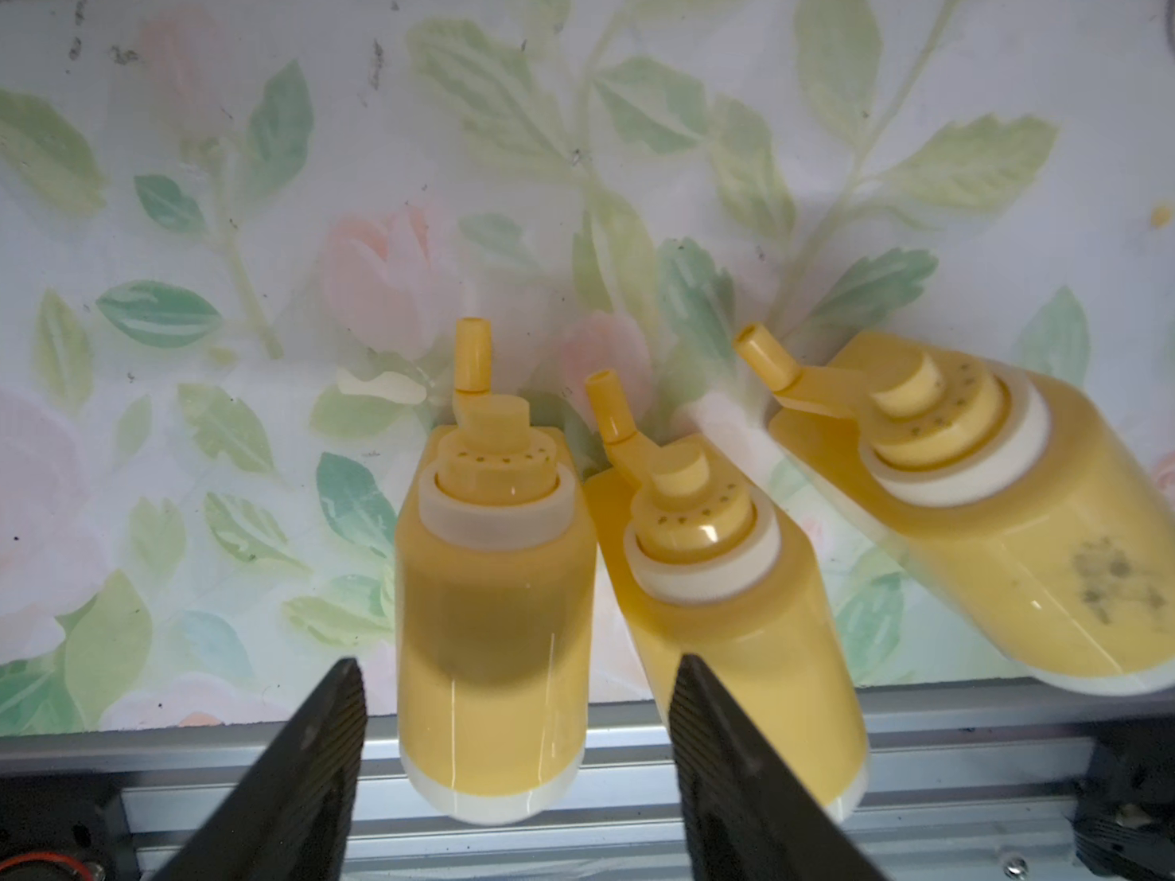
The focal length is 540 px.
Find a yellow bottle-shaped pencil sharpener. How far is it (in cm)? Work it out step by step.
Position in the image: (707, 557)
Endpoints: (628, 624), (817, 566)
Apparent span = √((817 − 628)² + (624 − 566)²) = 198 px
Real span ≈ 4.2 cm
Depth = focal length × real span / apparent span = 540 × 4.2 / 198 = 11.5 cm
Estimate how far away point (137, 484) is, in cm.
18.8
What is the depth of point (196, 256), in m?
0.170
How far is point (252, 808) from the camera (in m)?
0.064
